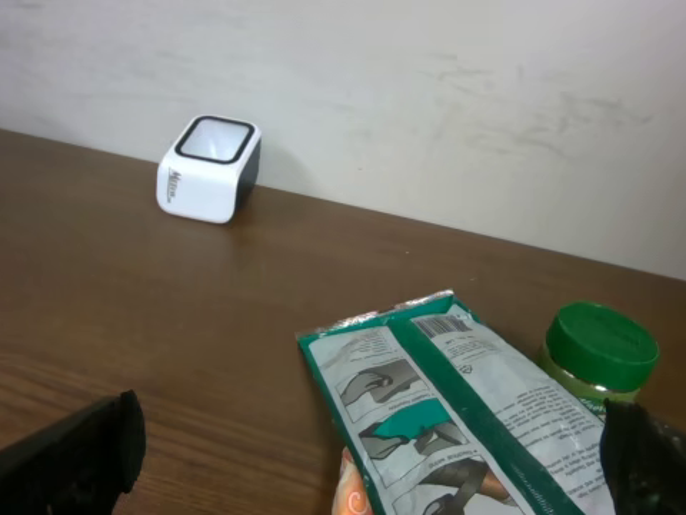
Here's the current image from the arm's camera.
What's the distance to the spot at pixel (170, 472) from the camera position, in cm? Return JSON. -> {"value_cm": 27}
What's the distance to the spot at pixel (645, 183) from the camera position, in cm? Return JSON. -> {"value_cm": 54}
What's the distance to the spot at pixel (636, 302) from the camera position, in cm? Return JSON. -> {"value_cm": 52}
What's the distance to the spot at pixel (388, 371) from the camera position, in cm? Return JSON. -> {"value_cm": 30}
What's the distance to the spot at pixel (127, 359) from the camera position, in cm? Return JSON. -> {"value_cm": 34}
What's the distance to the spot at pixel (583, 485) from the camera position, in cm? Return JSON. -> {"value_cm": 21}
